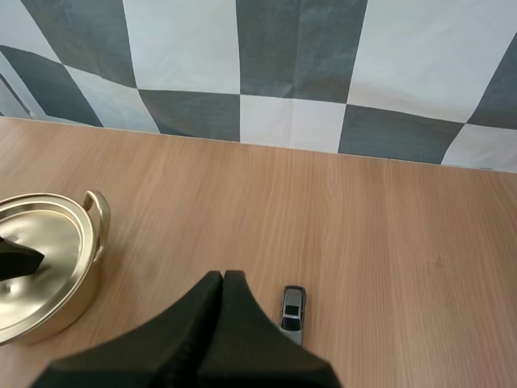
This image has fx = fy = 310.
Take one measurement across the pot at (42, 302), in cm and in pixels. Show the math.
True size: about 15.3 cm
Opposite edges: (54, 194), (54, 333)
Size in pixels = 333 - 194 = 139 px
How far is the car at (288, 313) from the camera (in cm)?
33.7
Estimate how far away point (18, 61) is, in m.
0.56
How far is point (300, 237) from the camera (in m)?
0.41
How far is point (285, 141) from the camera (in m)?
0.50
